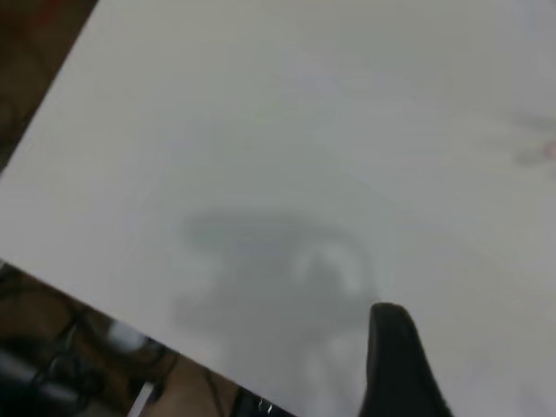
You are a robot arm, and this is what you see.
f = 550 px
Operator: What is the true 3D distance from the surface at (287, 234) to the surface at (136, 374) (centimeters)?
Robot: approximately 97.5 centimeters
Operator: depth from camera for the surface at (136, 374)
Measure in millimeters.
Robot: approximately 1293 millimeters
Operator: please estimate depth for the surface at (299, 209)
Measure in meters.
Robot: approximately 0.457 meters
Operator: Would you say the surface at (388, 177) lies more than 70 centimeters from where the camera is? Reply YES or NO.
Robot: NO
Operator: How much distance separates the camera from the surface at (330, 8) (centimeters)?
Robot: approximately 47.8 centimeters
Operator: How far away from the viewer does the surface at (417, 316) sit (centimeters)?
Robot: approximately 44.5 centimeters
